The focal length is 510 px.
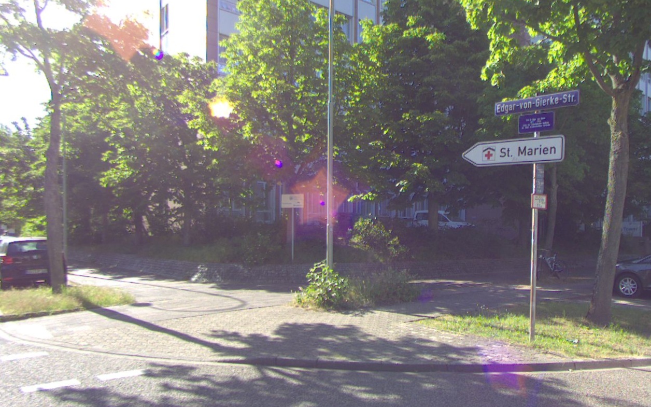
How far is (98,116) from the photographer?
66.3 ft

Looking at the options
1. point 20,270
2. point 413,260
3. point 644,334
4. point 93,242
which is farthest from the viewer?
point 93,242

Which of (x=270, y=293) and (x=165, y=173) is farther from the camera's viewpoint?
(x=165, y=173)

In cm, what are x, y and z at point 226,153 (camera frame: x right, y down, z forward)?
(-299, -145, 1620)

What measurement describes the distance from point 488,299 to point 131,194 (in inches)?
734

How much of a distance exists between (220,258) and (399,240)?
671 cm

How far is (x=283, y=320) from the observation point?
29.2ft

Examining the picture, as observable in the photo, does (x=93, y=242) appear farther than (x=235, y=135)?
Yes

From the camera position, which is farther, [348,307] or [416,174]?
[416,174]

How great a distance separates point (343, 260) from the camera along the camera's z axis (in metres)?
16.0

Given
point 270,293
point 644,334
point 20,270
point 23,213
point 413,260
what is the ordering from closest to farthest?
point 644,334, point 270,293, point 20,270, point 413,260, point 23,213

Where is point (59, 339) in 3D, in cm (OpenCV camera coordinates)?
(-399, 198, 801)

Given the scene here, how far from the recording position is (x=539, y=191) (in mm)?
19254

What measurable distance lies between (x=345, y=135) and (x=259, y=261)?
5030mm

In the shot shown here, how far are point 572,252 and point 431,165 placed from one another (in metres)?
11.7

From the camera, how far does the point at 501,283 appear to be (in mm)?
14452

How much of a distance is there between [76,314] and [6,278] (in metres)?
5.86

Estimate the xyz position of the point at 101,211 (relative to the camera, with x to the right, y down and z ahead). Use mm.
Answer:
(-12977, 496, 31309)

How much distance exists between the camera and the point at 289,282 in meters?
14.9

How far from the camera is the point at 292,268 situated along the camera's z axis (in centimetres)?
1534

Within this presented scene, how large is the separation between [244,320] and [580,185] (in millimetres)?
20387

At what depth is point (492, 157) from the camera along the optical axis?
7.27 m

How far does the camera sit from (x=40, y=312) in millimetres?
10369
